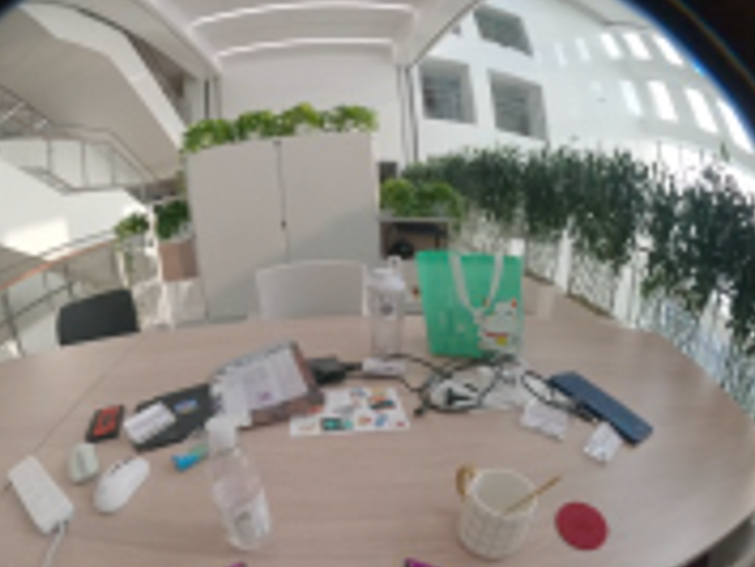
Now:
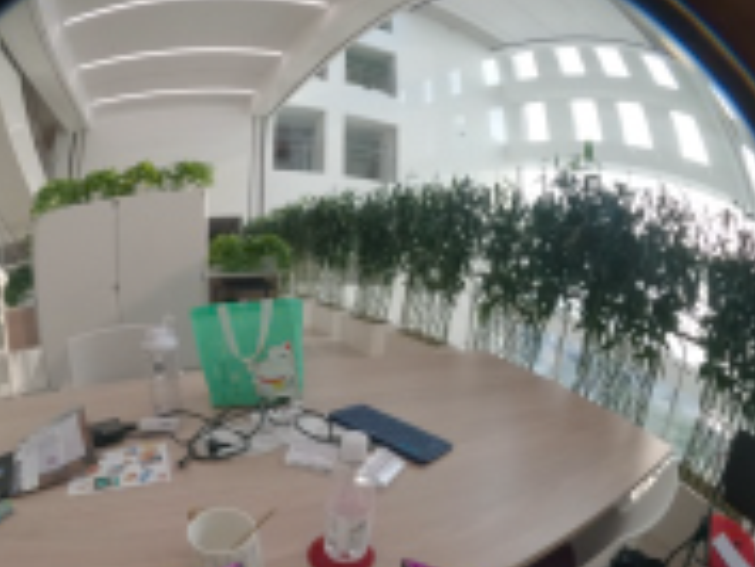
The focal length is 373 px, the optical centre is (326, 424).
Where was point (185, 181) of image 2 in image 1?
[348, 124]
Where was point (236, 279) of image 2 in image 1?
[409, 224]
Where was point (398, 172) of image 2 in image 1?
[548, 131]
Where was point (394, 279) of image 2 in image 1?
[560, 241]
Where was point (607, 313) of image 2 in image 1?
[752, 319]
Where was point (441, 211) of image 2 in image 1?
[606, 179]
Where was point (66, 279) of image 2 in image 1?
[226, 214]
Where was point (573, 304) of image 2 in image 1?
[723, 301]
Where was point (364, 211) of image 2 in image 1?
[530, 168]
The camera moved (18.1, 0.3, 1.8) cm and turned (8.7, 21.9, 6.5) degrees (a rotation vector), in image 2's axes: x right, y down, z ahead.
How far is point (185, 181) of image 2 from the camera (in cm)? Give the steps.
In image 1: (348, 124)
Lens distortion: too large to triangulate
Depth ≈ 247.2 cm
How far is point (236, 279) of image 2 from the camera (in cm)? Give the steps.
In image 1: (409, 224)
Lens distortion: too large to triangulate
Depth ≈ 314.1 cm
